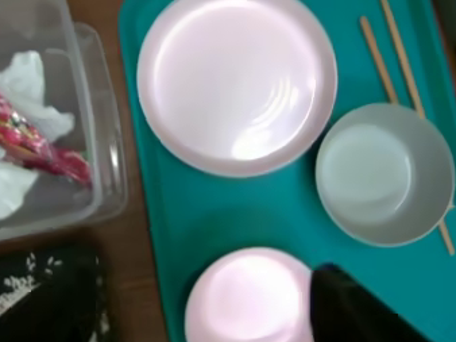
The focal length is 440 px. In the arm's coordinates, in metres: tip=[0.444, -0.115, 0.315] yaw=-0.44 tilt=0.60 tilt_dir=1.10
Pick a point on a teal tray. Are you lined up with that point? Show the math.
Teal tray: pixel (217, 214)
Going straight down, the gripper lands at: (195, 208)
Offset right in the image ~ 0.020 m
Offset up in the image ~ -0.005 m
Image right, in the arm's axes = (cos(yaw), sin(yaw)) = (cos(-0.44), sin(-0.44)) = (0.905, -0.426)
Image up, in the arm's axes = (-sin(yaw), cos(yaw)) = (0.426, 0.905)
Move = offset right * image right + offset up * image up = 0.020 * (0.905, -0.426) + (-0.005) * (0.426, 0.905) = (0.016, -0.013) m
Target = tip + move = (0.444, -0.115) + (0.016, -0.013) = (0.460, -0.128) m
Distance to move = sqrt(0.016**2 + (-0.013)**2) = 0.021 m
Lined up (within 0.02 m)? 0.021 >= 0.02, so no
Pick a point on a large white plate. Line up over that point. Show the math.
Large white plate: pixel (238, 81)
Going straight down, the gripper lands at: (195, 208)
Offset right in the image ~ 0.040 m
Offset up in the image ~ 0.122 m
Image right, in the arm's axes = (cos(yaw), sin(yaw)) = (cos(-0.44), sin(-0.44)) = (0.905, -0.426)
Image up, in the arm's axes = (-sin(yaw), cos(yaw)) = (0.426, 0.905)
Move = offset right * image right + offset up * image up = 0.040 * (0.905, -0.426) + 0.122 * (0.426, 0.905) = (0.088, 0.093) m
Target = tip + move = (0.444, -0.115) + (0.088, 0.093) = (0.532, -0.022) m
Distance to move = sqrt(0.088**2 + 0.093**2) = 0.128 m
Already lined up (within 0.02 m)? 0.128 >= 0.02, so no
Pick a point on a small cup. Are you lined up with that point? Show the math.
Small cup: pixel (385, 169)
Going straight down, the gripper lands at: (195, 208)
Offset right in the image ~ 0.179 m
Offset up in the image ~ 0.038 m
Image right, in the arm's axes = (cos(yaw), sin(yaw)) = (cos(-0.44), sin(-0.44)) = (0.905, -0.426)
Image up, in the arm's axes = (-sin(yaw), cos(yaw)) = (0.426, 0.905)
Move = offset right * image right + offset up * image up = 0.179 * (0.905, -0.426) + 0.038 * (0.426, 0.905) = (0.178, -0.042) m
Target = tip + move = (0.444, -0.115) + (0.178, -0.042) = (0.622, -0.157) m
Distance to move = sqrt(0.178**2 + (-0.042)**2) = 0.183 m
Lined up (within 0.02 m)? 0.183 >= 0.02, so no
